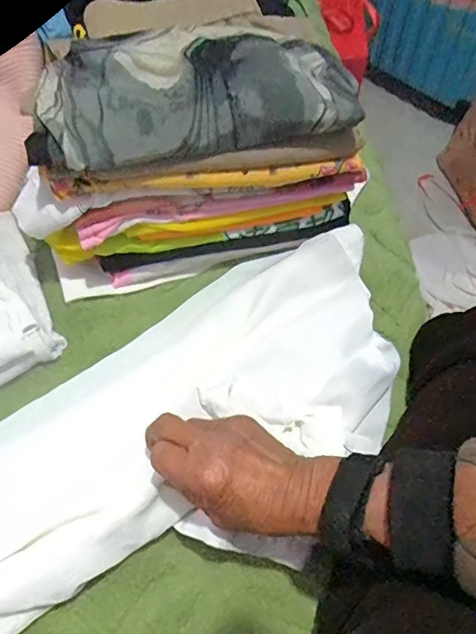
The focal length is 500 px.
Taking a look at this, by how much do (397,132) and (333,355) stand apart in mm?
917

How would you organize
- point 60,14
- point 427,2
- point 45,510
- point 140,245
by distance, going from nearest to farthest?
point 45,510 → point 140,245 → point 60,14 → point 427,2

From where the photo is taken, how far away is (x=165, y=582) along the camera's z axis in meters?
0.396

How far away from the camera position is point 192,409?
0.426m

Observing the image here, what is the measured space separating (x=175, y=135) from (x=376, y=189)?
0.294 meters

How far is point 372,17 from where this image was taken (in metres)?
1.051

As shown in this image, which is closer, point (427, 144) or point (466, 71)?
point (466, 71)

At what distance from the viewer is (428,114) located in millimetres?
1237

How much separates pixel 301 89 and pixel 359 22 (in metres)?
0.764

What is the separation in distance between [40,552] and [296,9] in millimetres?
667

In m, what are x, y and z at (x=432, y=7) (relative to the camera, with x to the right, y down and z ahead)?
(0.405, -0.645, 1.050)

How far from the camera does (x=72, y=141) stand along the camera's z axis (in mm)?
378

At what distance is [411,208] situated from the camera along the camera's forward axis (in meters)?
1.119

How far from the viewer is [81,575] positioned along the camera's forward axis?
1.235 feet

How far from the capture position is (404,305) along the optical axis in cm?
53.6

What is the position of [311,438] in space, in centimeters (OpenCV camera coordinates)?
(6.2, 10.2, 42.3)

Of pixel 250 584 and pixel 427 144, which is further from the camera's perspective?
pixel 427 144

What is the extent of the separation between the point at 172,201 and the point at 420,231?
803mm

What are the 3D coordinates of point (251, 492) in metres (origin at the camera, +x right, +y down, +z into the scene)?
(0.009, 0.113, 0.325)

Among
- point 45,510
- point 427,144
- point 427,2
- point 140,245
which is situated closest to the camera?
point 45,510

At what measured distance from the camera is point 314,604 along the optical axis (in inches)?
16.01

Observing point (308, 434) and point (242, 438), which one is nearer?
point (242, 438)

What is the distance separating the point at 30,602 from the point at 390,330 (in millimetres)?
394
